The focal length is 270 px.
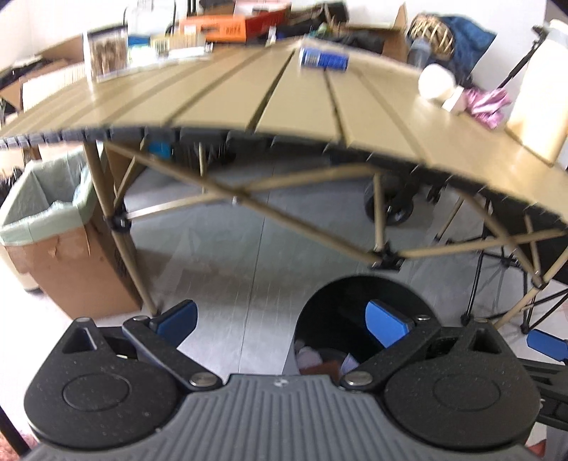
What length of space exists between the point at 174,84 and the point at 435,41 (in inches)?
42.17

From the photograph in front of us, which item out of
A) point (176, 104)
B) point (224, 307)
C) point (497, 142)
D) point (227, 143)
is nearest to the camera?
point (227, 143)

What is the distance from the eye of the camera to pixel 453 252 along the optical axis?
1.062ft

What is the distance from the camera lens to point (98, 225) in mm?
380

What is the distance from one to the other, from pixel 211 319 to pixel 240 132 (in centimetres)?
52.2

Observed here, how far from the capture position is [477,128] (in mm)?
297

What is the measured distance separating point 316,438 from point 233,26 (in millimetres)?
776

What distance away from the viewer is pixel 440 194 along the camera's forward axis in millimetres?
1002

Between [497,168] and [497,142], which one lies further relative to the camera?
[497,142]

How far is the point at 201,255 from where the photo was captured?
71.2cm

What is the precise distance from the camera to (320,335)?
50.5 centimetres

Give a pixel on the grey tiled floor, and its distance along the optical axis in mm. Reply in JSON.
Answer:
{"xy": [248, 255], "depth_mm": 729}

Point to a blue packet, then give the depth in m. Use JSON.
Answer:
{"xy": [322, 59], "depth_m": 0.350}

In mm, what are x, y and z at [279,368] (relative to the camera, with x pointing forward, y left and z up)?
(522, 7, -283)

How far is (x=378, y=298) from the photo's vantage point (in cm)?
39.8

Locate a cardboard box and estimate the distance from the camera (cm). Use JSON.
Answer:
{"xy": [71, 266], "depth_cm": 38.1}

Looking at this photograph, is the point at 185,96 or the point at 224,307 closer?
the point at 185,96

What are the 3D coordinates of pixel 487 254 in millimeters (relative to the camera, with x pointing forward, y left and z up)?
(603, -593, -49)

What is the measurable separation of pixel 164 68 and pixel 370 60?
50.7 cm

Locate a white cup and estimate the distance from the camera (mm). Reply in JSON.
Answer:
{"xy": [435, 83], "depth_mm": 330}

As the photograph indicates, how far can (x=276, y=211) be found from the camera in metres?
0.297
